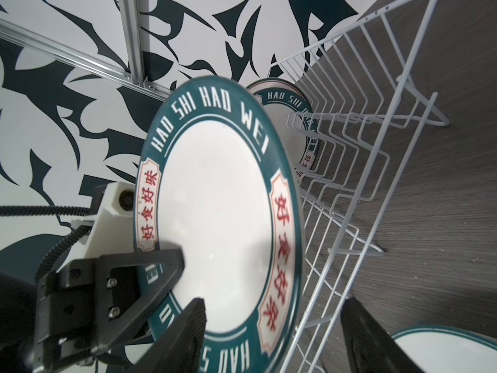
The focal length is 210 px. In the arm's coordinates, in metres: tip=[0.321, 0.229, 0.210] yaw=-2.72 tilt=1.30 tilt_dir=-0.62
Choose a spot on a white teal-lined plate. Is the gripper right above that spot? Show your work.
White teal-lined plate: at (216, 204)
Going straight down, the gripper lands at: (278, 307)
Offset right in the picture ≈ -0.034 m
Offset up in the picture ≈ 0.057 m
Picture right, in the arm's axes = (cos(yaw), sin(yaw)) = (cos(-2.72), sin(-2.72)) = (-0.912, -0.409)
Picture up, in the arm's axes = (-sin(yaw), cos(yaw)) = (0.409, -0.912)
Move = offset right * picture right + offset up * picture up = -0.034 * (-0.912, -0.409) + 0.057 * (0.409, -0.912) = (0.054, -0.038) m
New position = tip + move = (0.321, 0.229) + (0.054, -0.038) = (0.375, 0.191) m
Distance to move = sqrt(0.054^2 + (-0.038)^2) = 0.066 m
Lined up (within 0.02 m)? 0.066 >= 0.02, so no
